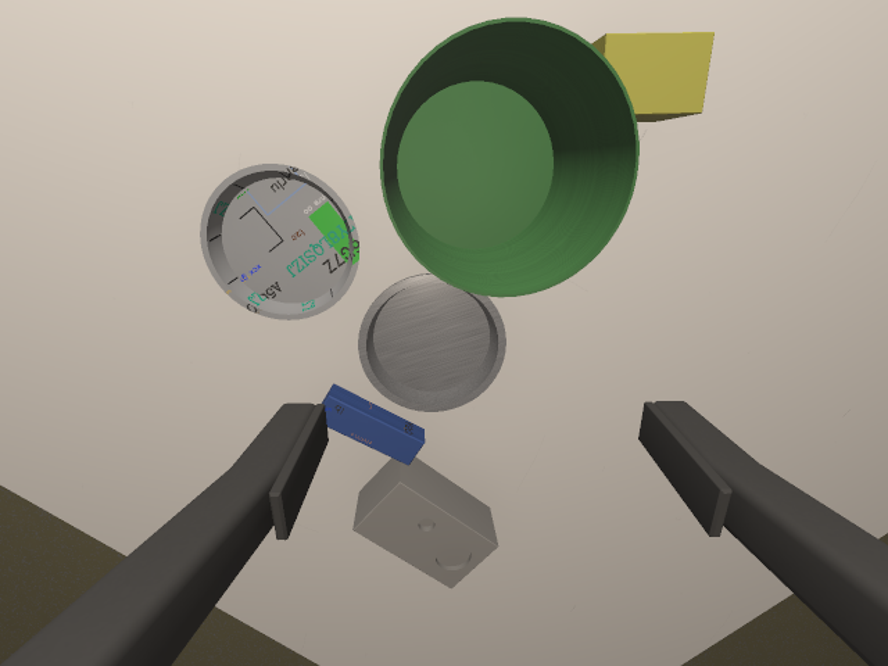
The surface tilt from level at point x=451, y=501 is 90 deg.
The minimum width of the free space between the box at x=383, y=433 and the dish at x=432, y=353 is 1.5 cm.
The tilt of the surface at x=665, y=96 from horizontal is 0 deg.
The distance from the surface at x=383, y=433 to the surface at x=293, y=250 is 12.3 cm.
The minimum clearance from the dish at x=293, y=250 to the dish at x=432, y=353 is 1.5 cm.
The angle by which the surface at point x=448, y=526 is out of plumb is 89 deg.
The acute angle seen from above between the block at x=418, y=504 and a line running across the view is 41 deg.
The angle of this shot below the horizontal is 69 deg.
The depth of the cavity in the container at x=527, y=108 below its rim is 9.3 cm.
